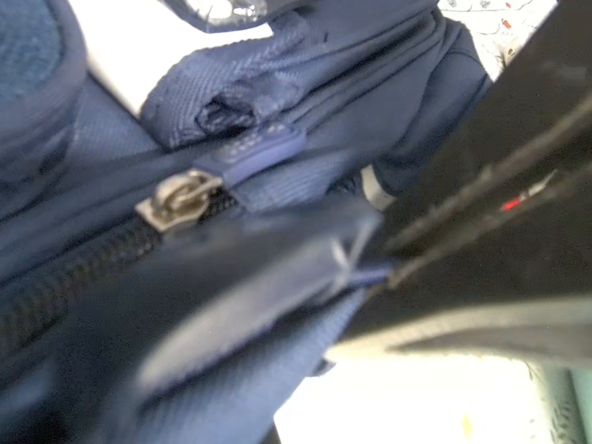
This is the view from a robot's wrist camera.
Prompt: how much deeper in the frame is the point at column 342, row 51 than the point at column 155, row 33
Answer in cm. Round it.
Response: 4

Prompt: how much deeper in the frame is the point at column 534, row 5 than the point at column 80, row 190
Answer in cm. Round it.
Response: 40

Prompt: Estimate depth: the point at column 159, row 71. Answer in cm. Round it.
Response: 7

Prompt: How much distance separates the camera from the point at column 169, row 14 (cm)? Round it.
Response: 8

